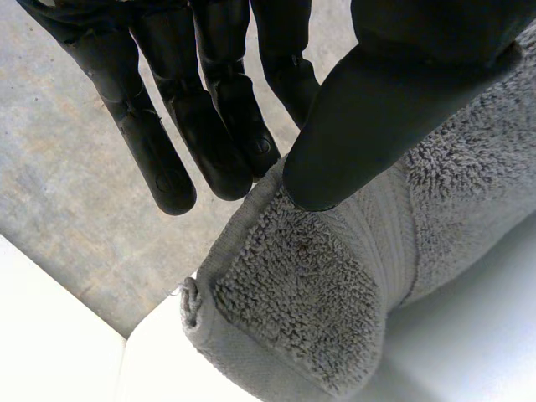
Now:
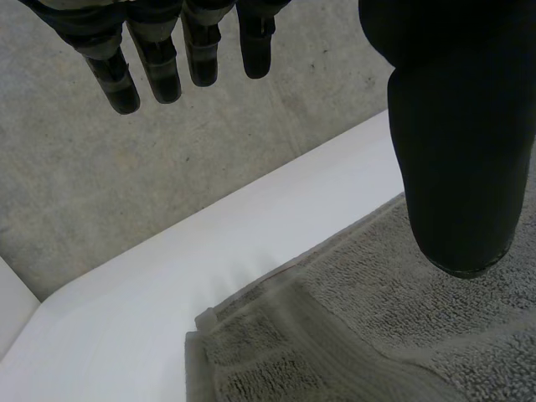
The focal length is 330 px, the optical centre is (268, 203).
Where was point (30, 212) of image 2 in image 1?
[103, 270]
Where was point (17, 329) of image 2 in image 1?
[119, 361]
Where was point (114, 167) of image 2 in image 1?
[158, 221]
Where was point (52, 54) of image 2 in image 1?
[96, 147]
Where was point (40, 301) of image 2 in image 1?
[126, 338]
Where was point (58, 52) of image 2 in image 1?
[99, 145]
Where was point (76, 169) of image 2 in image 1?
[130, 229]
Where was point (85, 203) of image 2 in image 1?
[143, 254]
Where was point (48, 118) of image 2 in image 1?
[102, 196]
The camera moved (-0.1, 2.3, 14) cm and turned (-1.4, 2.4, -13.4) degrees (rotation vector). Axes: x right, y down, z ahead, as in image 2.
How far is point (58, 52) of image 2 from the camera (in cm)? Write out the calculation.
Same point in image 1: (99, 145)
Lens distortion: small
With the camera's turn undone = (99, 145) rotated by (1.4, -2.4, 13.4) degrees = (100, 95)
Parallax in y = 95 - 52 = 43 px
Pixels from centre = 95 - 203 = -108 px
Depth = (focal length * move down - pixels from centre * move ahead) / parallax = (330 * 2.3 - (-108) * 14) / 43 = (759 - (-1512)) / 43 = 2271 / 43 = 52.8 cm
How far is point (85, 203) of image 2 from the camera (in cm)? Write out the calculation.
Same point in image 1: (143, 254)
Lens distortion: small
With the camera's turn undone = (143, 254) rotated by (1.4, -2.4, 13.4) degrees = (120, 214)
Parallax in x = 120 - 85 = 35 px
Pixels from centre = 120 - 268 = -148 px
Depth = (focal length * move right - pixels from centre * move ahead) / parallax = (330 * (-0.1) - (-148) * 14) / 35 = (-33 - (-2072)) / 35 = 2039 / 35 = 58.3 cm
